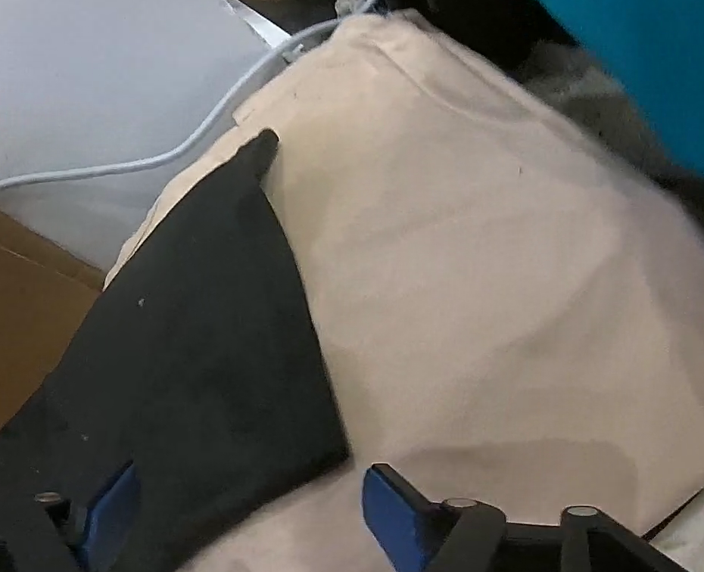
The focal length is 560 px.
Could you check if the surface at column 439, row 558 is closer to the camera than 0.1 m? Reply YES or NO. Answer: YES
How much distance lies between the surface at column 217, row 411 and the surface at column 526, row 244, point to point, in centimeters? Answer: 13.5 cm
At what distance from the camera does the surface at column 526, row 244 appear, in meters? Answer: 0.185 m
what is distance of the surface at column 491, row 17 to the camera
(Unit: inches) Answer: 12.0 in
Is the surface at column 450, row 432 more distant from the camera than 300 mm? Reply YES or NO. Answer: NO
